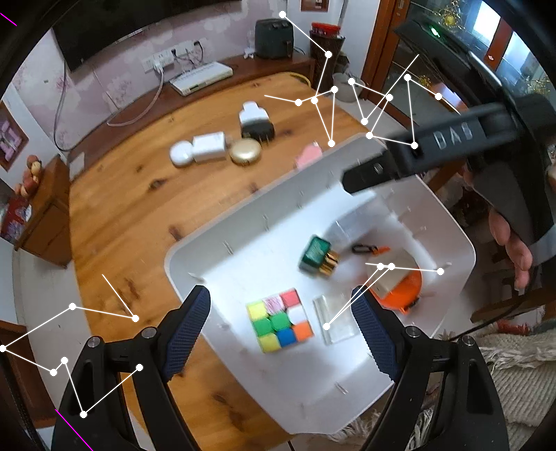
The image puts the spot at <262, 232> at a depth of two hundred eighty-six millimetres.
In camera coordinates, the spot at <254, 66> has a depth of one thousand eleven millimetres.
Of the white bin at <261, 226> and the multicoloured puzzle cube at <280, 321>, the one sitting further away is the white bin.
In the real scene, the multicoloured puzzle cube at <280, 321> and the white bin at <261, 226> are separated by one hundred twenty-four millimetres, point to point.
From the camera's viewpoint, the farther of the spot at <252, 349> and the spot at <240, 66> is the spot at <240, 66>.
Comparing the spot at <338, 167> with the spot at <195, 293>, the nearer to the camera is the spot at <195, 293>.
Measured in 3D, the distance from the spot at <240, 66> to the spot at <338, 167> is one thousand two hundred nineteen millimetres.
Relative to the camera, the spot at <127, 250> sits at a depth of two hundred seventy-five millimetres.
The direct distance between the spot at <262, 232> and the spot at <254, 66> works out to one thousand two hundred fifty millimetres.
